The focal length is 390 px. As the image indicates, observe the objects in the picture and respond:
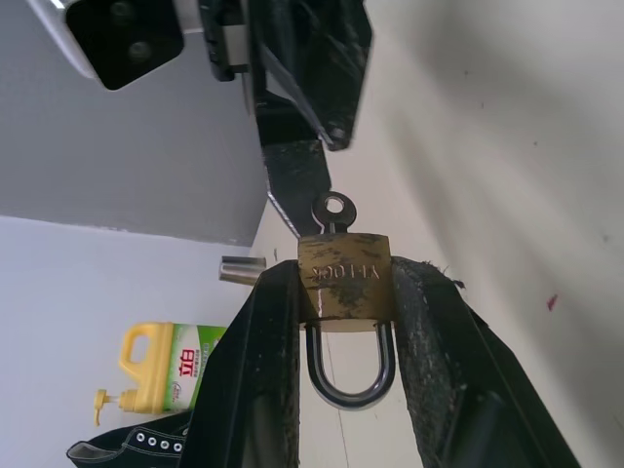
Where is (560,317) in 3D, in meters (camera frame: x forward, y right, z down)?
(0.146, 0.096, 0.031)

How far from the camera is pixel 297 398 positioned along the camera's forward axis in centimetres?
6.9

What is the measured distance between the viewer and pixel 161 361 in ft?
1.794

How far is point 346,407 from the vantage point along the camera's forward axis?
0.092 meters

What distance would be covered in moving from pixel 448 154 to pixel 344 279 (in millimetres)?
165

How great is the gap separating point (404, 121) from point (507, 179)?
11.3 centimetres

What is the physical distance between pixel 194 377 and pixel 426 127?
47.4cm

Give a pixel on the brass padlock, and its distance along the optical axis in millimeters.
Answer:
(344, 276), 93 millimeters

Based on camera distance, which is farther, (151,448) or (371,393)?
(151,448)

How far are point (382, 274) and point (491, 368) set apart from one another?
0.117 ft

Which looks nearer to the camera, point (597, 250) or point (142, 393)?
point (597, 250)

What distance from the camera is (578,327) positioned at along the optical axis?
0.455ft

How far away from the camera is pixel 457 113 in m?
0.223

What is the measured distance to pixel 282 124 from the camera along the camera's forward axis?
0.450 feet

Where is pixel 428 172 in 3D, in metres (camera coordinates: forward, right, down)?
(0.244, 0.075, -0.041)

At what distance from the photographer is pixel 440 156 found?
235 millimetres

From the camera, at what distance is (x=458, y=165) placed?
21.7cm

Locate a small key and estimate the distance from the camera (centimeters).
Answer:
(334,211), 11.5 centimeters

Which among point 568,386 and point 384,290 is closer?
point 384,290
